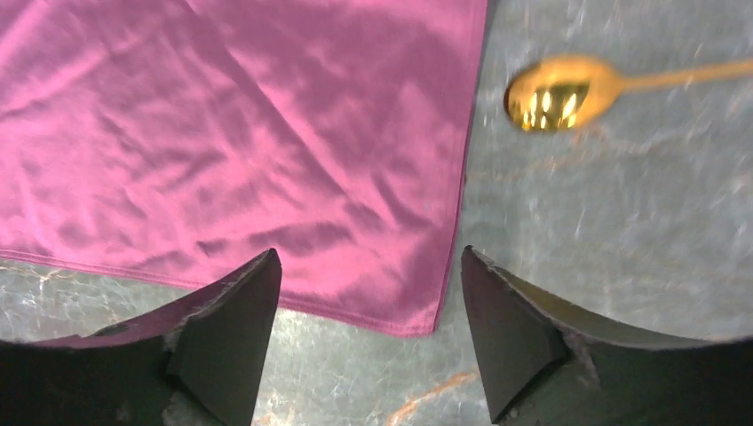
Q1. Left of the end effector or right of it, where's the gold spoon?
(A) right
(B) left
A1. A

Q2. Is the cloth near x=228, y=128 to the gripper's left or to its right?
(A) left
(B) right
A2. A

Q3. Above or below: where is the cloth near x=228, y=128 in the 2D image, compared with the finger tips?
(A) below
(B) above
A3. B

